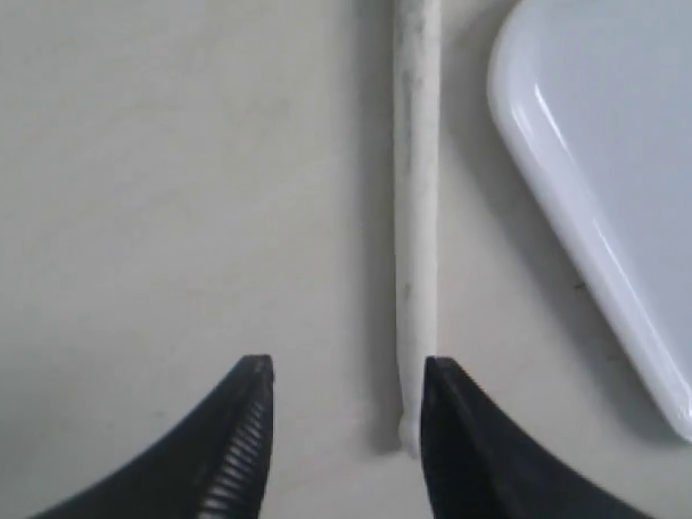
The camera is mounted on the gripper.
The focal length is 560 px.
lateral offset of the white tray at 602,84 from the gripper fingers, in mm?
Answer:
79 to the right
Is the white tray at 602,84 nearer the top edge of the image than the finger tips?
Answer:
yes
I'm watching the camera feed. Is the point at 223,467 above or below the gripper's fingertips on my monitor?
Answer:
below
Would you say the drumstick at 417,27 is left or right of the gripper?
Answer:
right
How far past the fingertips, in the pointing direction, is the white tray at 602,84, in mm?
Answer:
86
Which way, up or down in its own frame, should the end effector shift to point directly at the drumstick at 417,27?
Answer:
up
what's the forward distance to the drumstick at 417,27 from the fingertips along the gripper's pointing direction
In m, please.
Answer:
0.079
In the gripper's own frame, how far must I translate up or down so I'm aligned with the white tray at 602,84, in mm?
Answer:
57 up
